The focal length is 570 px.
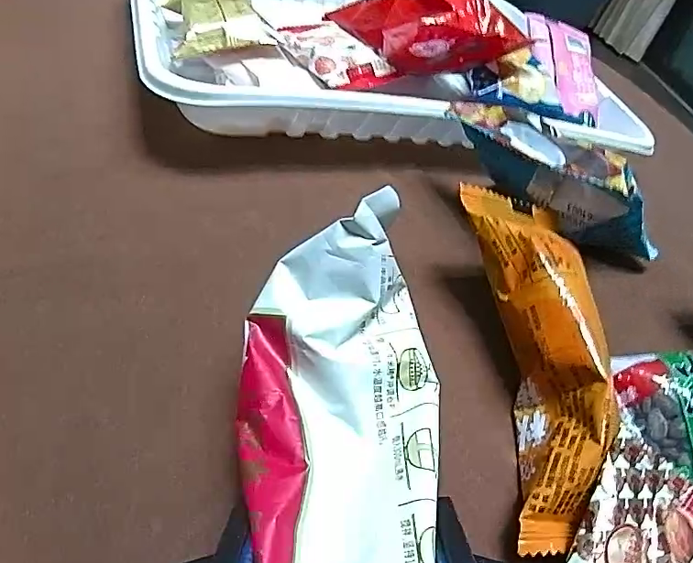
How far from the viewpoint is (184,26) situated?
25.6 centimetres

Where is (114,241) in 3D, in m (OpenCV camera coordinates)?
(-0.078, -0.016, 0.182)

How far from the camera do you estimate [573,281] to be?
0.556 feet

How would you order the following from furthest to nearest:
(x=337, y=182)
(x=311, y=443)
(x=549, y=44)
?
1. (x=549, y=44)
2. (x=337, y=182)
3. (x=311, y=443)

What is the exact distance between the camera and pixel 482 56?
0.284 metres

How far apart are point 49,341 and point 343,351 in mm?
93

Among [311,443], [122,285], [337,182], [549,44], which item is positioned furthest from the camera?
[549,44]

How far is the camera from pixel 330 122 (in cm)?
23.5

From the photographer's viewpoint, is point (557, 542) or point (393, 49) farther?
point (393, 49)

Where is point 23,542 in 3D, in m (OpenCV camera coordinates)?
(-0.079, 0.060, 0.110)

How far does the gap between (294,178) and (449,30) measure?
12.2 cm

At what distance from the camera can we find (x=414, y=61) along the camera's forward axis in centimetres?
28.3

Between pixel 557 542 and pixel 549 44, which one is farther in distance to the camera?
pixel 549 44

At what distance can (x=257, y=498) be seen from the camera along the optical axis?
0.330 ft

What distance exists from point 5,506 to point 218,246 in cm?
11.1

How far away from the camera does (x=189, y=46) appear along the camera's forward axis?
0.237 m

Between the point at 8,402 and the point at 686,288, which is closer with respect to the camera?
the point at 8,402

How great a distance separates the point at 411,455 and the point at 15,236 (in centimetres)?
15.2

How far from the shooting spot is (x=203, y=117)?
0.696 feet

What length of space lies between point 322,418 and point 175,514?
0.169 feet

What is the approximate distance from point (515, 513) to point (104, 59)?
0.280 m

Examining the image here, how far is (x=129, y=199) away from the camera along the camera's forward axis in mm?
198

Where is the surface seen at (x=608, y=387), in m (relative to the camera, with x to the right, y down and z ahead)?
(0.076, 0.029, 0.150)
